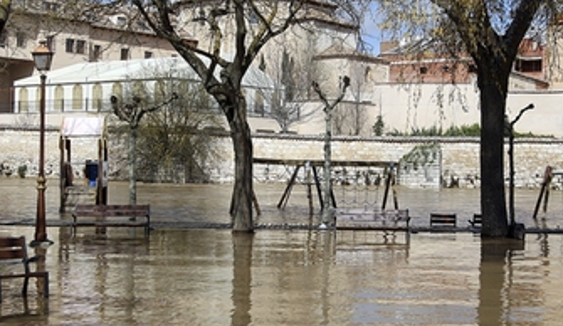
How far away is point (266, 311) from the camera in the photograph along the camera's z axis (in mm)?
11280

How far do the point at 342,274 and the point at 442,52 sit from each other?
768 centimetres

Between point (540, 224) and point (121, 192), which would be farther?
point (121, 192)

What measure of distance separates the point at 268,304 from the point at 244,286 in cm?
156

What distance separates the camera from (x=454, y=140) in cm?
4711

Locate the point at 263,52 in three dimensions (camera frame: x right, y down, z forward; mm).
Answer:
(-1262, -7552, 65858)

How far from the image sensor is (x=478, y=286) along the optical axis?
13434mm

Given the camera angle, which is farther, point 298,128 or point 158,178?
point 298,128

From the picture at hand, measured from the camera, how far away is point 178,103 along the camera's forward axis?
1892 inches

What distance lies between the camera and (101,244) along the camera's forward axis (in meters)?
19.1

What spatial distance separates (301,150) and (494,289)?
36.9 meters

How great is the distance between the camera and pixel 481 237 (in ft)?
66.6

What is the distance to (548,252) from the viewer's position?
18416 millimetres

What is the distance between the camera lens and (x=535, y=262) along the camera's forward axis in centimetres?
1655

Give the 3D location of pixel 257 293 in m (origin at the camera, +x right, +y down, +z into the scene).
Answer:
(-0.30, 1.70, 12.70)

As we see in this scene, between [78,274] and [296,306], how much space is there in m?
4.30

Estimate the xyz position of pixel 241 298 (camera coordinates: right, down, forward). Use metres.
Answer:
(-0.50, 1.70, 12.27)

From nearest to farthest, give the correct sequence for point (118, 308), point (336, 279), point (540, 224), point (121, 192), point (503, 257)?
point (118, 308)
point (336, 279)
point (503, 257)
point (540, 224)
point (121, 192)

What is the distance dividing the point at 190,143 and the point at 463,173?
13567 mm

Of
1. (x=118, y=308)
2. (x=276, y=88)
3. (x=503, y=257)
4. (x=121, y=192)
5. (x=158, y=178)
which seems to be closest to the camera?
(x=118, y=308)

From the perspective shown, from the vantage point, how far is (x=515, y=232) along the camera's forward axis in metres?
20.5

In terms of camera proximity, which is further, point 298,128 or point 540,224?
point 298,128

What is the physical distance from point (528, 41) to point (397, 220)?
16.3 ft
